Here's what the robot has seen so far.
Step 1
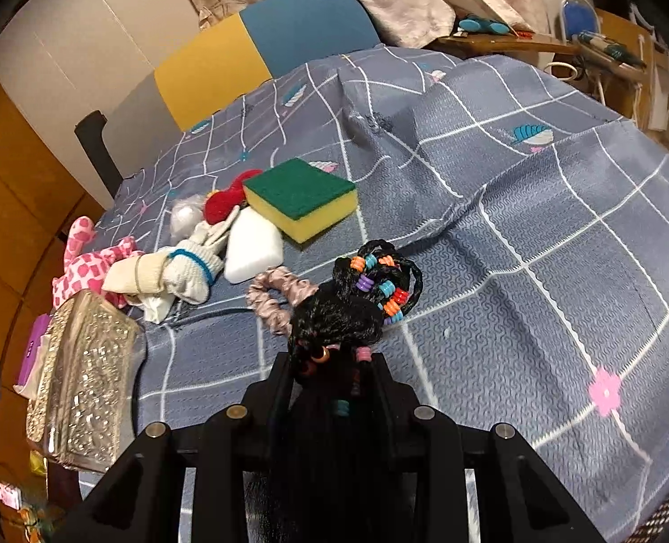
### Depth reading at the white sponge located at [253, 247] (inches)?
9.8 inches

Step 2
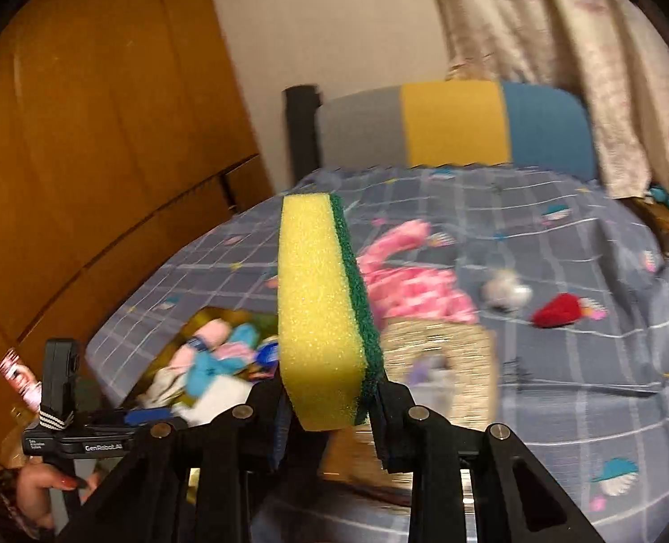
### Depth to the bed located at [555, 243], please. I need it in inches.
18.2 inches

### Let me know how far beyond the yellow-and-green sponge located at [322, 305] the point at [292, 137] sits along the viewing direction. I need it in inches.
43.6 inches

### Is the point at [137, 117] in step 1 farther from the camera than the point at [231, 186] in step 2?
nope

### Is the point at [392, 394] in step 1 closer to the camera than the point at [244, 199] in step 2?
yep

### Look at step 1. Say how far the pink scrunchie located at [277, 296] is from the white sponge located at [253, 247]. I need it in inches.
2.4 inches

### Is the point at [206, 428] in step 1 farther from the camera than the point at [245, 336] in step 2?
nope

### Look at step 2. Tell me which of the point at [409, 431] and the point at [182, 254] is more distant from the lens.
the point at [182, 254]

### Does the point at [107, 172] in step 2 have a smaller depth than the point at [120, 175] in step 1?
yep

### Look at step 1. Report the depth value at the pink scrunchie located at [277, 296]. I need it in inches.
8.5 inches

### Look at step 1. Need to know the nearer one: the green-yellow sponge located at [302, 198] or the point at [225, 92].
the green-yellow sponge located at [302, 198]

